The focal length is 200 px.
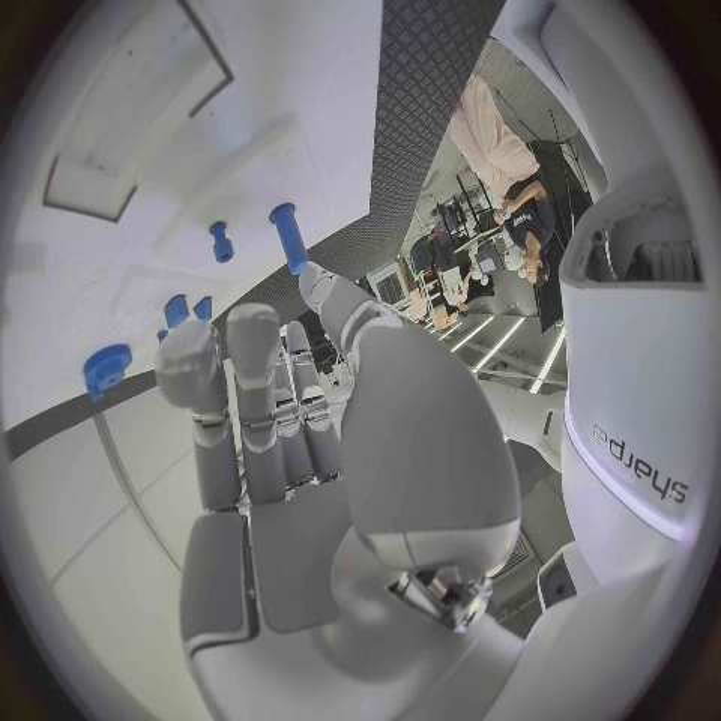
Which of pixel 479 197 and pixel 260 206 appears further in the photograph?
pixel 479 197

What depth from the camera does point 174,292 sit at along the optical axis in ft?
0.419

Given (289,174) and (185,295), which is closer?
(289,174)

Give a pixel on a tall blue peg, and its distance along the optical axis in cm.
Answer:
(287, 239), 13.4 cm

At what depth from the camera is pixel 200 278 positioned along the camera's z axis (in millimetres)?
140

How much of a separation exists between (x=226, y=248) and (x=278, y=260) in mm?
111

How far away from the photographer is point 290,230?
133 millimetres

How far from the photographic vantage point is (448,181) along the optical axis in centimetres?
162.8

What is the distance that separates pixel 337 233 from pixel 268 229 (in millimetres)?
121

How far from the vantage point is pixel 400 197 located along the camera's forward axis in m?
0.223

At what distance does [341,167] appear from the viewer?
12.7 cm

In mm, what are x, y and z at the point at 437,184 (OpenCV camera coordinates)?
(859, -1423, 1635)

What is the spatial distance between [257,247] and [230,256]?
0.186ft

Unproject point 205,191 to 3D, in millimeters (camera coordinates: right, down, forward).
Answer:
(-78, -71, 75)

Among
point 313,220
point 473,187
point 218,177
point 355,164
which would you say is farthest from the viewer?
point 473,187

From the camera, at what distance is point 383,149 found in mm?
129

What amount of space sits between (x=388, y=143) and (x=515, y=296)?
3.995 meters

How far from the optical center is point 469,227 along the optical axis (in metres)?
2.112
